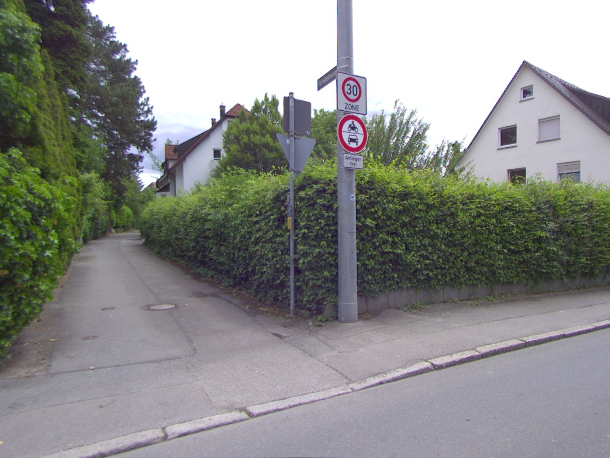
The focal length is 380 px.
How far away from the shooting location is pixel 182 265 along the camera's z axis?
13367 millimetres

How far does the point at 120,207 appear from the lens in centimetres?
5097

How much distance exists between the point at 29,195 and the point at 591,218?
12.7 meters

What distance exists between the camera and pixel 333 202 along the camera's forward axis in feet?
20.1

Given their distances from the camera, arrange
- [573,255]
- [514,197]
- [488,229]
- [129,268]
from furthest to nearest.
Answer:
1. [129,268]
2. [573,255]
3. [514,197]
4. [488,229]

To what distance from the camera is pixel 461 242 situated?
771cm

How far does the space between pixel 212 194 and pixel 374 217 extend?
5.87 metres

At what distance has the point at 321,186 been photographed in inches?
252

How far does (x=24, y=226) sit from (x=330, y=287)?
4219 millimetres

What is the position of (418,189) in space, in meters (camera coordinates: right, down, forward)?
(2.15, -0.71, 7.16)

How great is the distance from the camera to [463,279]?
8009 mm

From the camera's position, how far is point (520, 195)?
8991 mm

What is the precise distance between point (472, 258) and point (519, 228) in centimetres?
167

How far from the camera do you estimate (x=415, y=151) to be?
20186 mm

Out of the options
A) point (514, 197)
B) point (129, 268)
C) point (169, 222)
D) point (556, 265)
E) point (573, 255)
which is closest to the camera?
point (514, 197)

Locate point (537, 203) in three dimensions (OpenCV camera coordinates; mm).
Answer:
(5645, -591, 9186)

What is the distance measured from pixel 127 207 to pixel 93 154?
110 feet

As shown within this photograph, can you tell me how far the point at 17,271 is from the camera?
3903 mm

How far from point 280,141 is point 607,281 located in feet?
36.4

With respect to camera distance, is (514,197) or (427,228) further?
(514,197)

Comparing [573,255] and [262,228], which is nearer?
[262,228]

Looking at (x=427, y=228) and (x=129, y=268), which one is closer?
(x=427, y=228)

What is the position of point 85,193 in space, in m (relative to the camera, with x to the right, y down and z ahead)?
(-9.53, -1.47, 16.24)
